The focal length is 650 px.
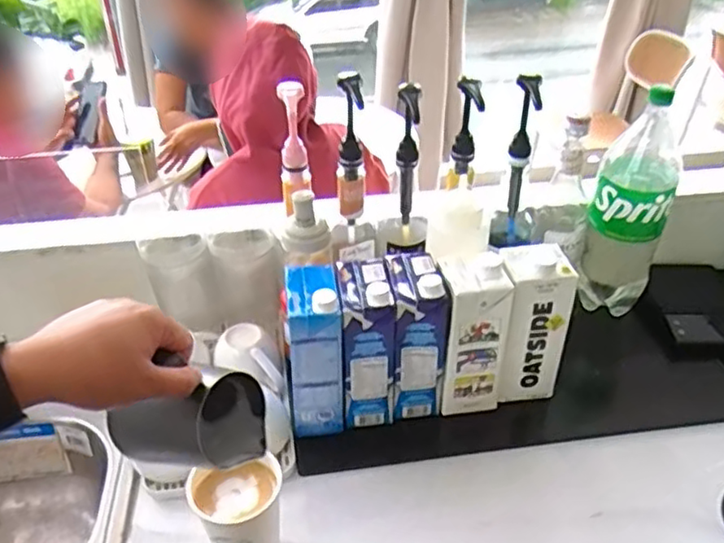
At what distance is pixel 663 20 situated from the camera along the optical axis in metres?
2.454

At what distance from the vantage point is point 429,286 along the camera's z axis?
0.723m

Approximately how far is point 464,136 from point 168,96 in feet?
4.295

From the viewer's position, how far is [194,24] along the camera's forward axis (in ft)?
5.740

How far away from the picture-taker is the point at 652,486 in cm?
74.1

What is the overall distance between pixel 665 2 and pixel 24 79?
2.197m

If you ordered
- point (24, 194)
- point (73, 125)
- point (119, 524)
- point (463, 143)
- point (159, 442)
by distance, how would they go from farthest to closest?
point (73, 125), point (24, 194), point (463, 143), point (119, 524), point (159, 442)

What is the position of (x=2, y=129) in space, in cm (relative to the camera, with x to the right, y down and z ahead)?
(-83.2, -32.8, 151.4)

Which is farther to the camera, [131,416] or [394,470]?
[394,470]

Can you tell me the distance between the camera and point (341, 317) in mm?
708

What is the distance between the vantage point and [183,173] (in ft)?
5.494

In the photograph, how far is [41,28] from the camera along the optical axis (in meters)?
1.900

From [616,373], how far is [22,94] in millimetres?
1332

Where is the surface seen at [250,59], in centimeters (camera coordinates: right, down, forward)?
(-20.5, -39.0, 120.2)

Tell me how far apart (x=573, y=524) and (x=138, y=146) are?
51.15 inches

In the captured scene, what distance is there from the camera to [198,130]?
1644 millimetres

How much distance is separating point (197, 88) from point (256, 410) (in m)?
1.530

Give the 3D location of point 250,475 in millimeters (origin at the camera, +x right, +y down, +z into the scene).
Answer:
(-110, 200, 643)

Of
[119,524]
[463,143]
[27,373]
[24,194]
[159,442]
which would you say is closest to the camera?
[27,373]

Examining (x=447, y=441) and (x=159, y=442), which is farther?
(x=447, y=441)

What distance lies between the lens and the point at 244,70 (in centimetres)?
123.1

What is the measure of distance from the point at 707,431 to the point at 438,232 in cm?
41.5
